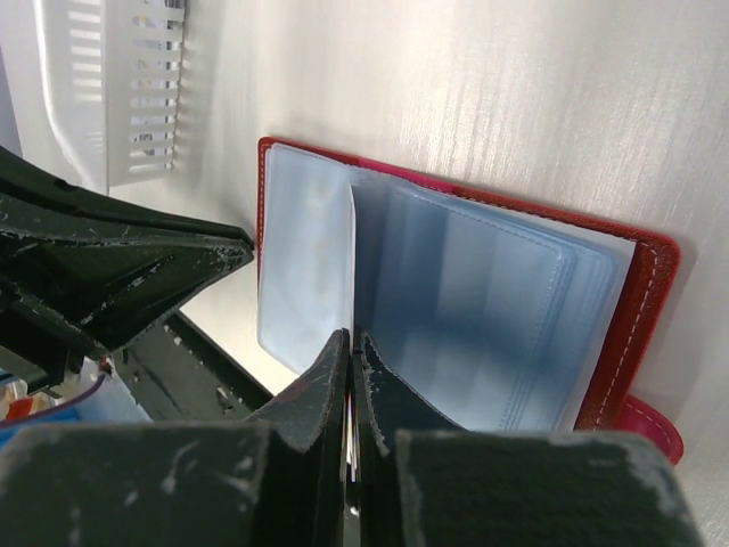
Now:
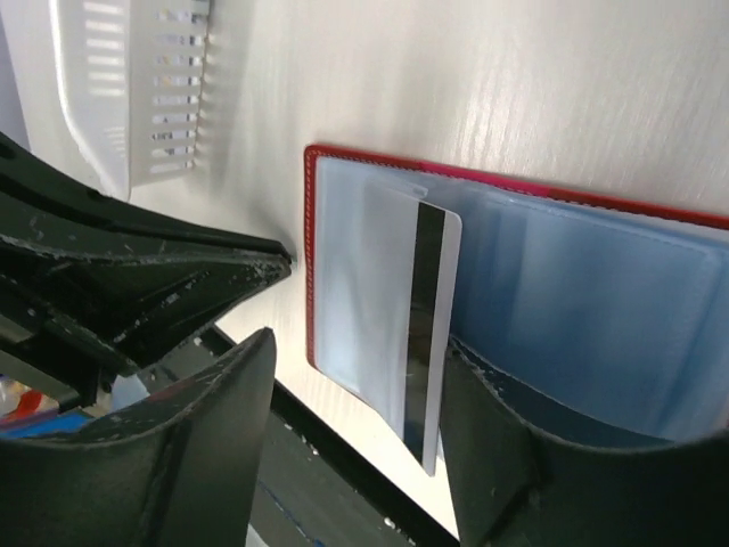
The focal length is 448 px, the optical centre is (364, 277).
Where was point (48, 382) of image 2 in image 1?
[16, 361]
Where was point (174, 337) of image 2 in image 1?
[142, 322]
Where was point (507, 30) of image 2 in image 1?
[433, 36]
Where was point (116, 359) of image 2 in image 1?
[84, 341]
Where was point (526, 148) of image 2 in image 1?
[452, 144]
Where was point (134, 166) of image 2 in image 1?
[112, 166]
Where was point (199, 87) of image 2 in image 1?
[176, 90]
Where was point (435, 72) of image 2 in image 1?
[375, 75]
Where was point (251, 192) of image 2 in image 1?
[222, 190]
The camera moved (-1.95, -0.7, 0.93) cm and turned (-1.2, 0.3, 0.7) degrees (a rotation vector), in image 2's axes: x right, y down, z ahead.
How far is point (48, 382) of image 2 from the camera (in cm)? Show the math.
Same point in image 1: (16, 361)
Lens distortion: small
Without the rotation = (16, 361) rotated by (1.2, -0.3, -0.7) degrees = (15, 356)
Shift in x = 15 − 48 = -33 px
Pixels from centre = 15 − 364 = -349 px
Depth = (focal length × move right − pixels from centre × move ahead) / shift = (448 × (-1.95) − (-349) × 0.93) / (-33) = (-873.6 − (-324.57)) / (-33) = -549.03 / (-33) = 16.6 cm
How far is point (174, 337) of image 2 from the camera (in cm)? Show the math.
Same point in image 1: (142, 322)
Lens distortion: small
Without the rotation = (142, 322) rotated by (1.2, -0.3, -0.7) degrees = (140, 315)
Shift in x = 140 − 174 = -34 px
Pixels from centre = 140 − 364 = -224 px
Depth = (focal length × move right − pixels from centre × move ahead) / shift = (448 × (-1.95) − (-224) × 0.93) / (-34) = (-873.6 − (-208.32)) / (-34) = -665.28 / (-34) = 19.6 cm
